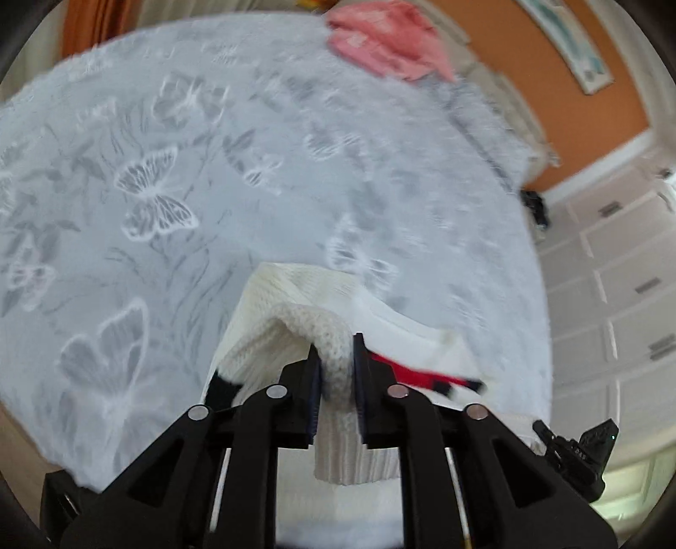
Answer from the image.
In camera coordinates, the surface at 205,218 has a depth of 24 centimetres.
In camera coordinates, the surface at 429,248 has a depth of 45 centimetres.
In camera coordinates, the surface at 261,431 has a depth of 6 centimetres.
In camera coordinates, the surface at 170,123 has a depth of 24 centimetres.
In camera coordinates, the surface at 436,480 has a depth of 4 centimetres.
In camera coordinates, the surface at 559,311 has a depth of 135 centimetres.
